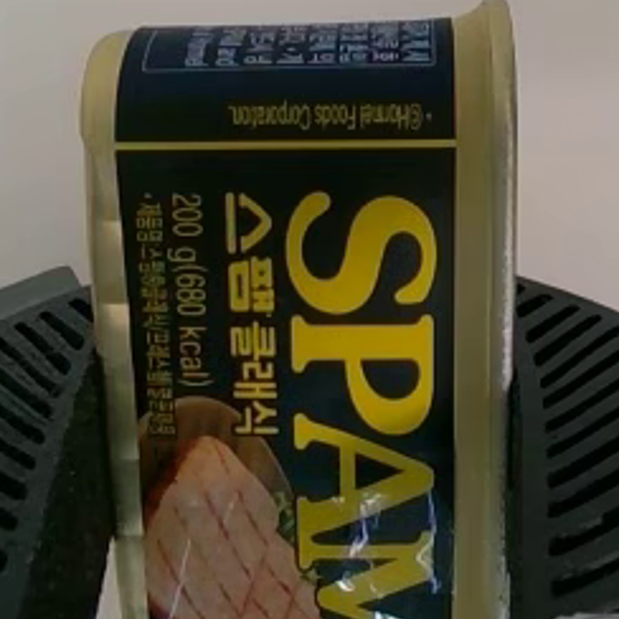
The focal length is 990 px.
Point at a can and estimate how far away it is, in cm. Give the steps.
Position in the image: (305, 376)
Opposite edges: (105, 365), (508, 365)
Size in the image = 508 - 105 = 403 px
Real size ≈ 4.5 cm
Depth = focal length × real size / size in the image = 990 × 4.5 / 403 = 11.1 cm
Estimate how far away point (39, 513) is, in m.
0.090
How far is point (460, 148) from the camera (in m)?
0.106
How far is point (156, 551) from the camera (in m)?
0.116
